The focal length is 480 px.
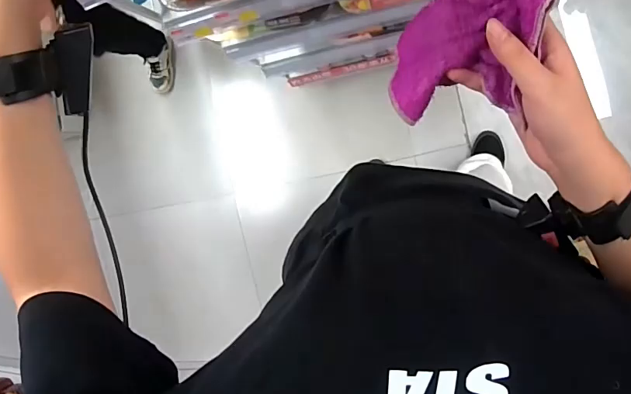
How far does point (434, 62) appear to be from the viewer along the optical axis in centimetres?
34.4

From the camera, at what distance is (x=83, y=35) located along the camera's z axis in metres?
0.321

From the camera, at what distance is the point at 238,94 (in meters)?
1.578

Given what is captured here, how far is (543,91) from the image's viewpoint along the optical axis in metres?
0.282

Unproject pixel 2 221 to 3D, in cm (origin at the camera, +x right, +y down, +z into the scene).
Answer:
(-24.2, 2.9, 31.4)

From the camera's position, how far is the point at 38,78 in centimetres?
31.1

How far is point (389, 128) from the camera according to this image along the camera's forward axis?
1.349 m

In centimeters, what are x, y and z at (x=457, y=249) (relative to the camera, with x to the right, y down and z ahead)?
(9.7, 3.8, 31.6)

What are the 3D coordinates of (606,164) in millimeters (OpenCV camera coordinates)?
(215, -15, 304)

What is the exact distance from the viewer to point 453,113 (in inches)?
50.53

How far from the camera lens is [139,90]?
1.462m

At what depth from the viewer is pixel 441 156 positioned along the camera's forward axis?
1352mm
